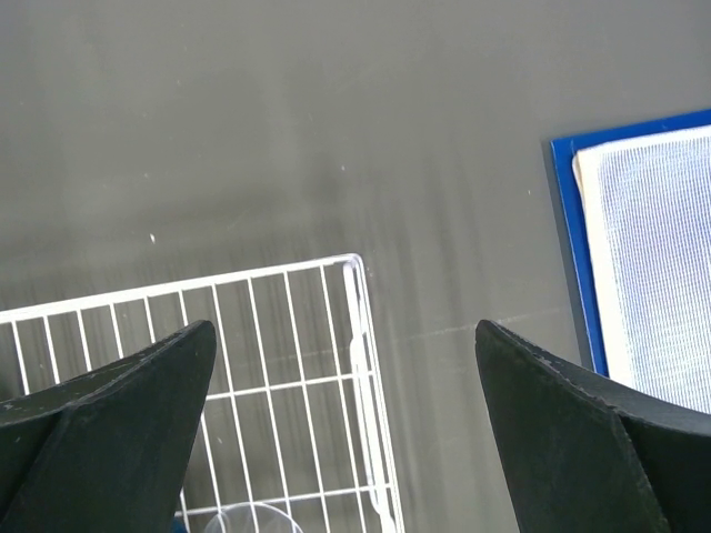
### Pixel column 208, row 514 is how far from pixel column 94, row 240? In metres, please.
Straight line: 0.251 metres.

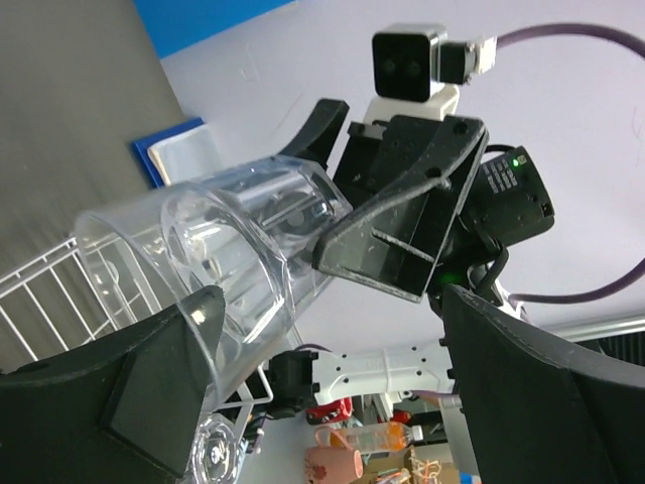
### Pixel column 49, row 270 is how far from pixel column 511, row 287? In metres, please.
Straight line: 0.827 metres.

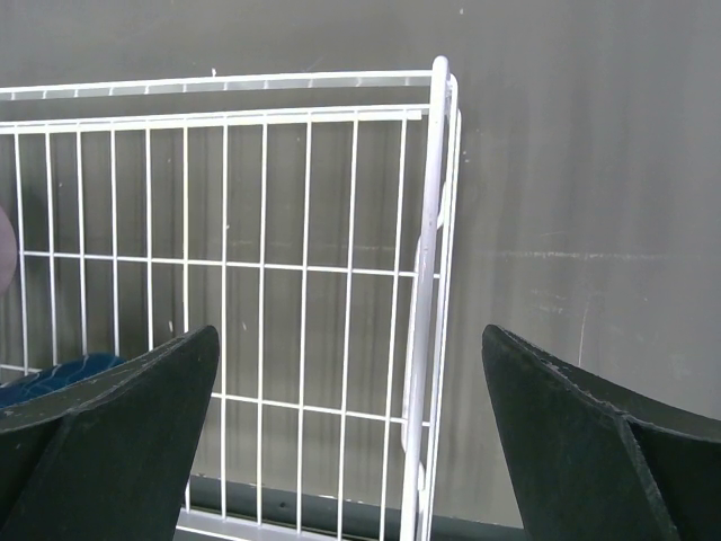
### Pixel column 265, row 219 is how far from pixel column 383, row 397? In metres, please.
Straight line: 0.146 metres.

